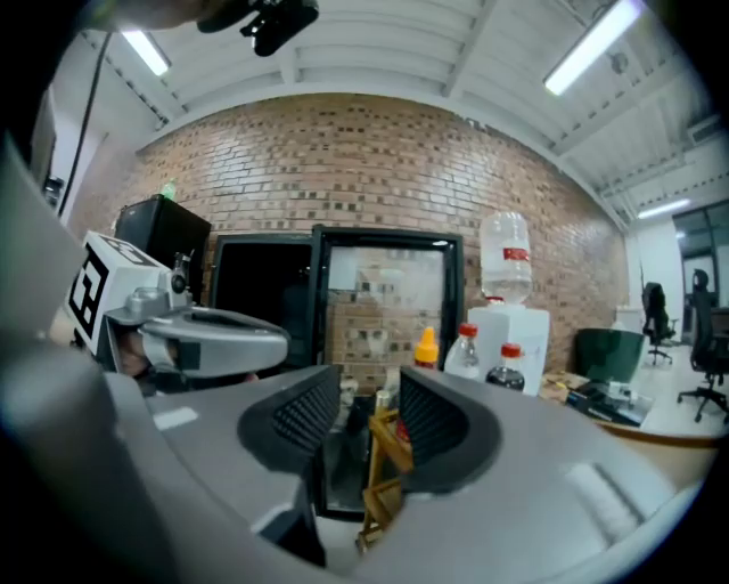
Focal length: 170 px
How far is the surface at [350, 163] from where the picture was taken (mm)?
890 mm
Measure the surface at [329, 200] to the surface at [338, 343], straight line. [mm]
767 mm
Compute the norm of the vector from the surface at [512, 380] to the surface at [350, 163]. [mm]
1143 mm
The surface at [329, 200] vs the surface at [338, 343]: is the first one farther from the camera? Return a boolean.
True
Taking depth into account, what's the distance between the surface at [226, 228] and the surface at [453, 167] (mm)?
1481 mm
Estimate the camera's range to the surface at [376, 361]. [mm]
416 mm
